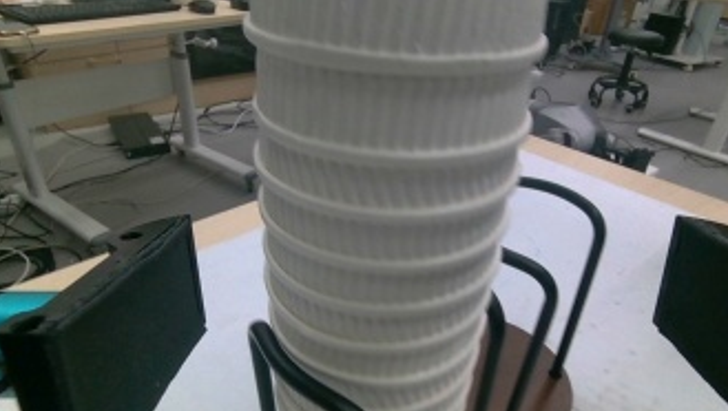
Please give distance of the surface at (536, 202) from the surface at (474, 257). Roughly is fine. 17 inches.
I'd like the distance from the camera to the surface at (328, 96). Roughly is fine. 4 inches.
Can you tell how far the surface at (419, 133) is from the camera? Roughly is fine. 4 inches.
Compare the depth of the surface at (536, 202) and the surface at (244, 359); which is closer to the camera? The surface at (244, 359).
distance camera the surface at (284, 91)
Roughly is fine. 4 inches.
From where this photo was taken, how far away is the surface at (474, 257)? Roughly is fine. 5 inches.
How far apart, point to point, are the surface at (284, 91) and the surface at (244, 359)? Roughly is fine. 10 inches.
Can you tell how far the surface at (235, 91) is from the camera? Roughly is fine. 108 inches.
